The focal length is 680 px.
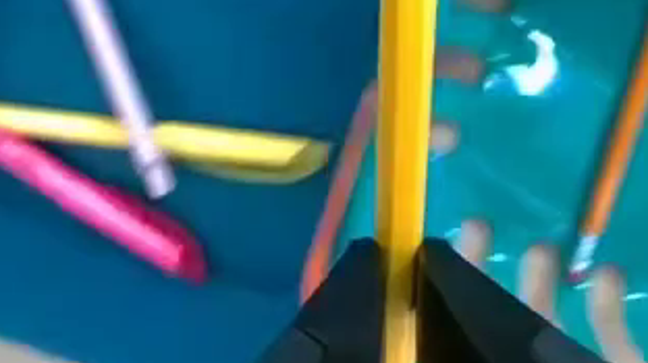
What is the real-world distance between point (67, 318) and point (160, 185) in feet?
0.195

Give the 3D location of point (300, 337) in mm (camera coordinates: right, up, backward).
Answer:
(-2, -17, -73)

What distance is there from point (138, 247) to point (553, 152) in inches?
6.32

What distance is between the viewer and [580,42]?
239 millimetres

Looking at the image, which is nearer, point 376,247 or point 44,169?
point 376,247

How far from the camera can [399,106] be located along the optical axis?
0.291 feet

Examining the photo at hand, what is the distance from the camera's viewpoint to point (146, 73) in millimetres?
254

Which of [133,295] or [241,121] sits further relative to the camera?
[133,295]

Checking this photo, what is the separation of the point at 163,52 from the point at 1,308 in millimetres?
105

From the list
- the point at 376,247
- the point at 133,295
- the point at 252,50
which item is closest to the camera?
the point at 376,247

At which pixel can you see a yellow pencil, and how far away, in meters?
(410,28), 0.085 meters

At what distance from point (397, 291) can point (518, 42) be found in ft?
0.563

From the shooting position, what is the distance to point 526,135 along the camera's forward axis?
249mm

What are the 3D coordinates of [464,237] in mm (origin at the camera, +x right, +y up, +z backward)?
(54, -21, -260)

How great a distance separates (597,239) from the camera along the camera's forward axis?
0.257m

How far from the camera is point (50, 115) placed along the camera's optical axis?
0.832 ft

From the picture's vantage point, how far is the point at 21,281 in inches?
10.06

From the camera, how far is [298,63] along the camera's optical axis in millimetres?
248
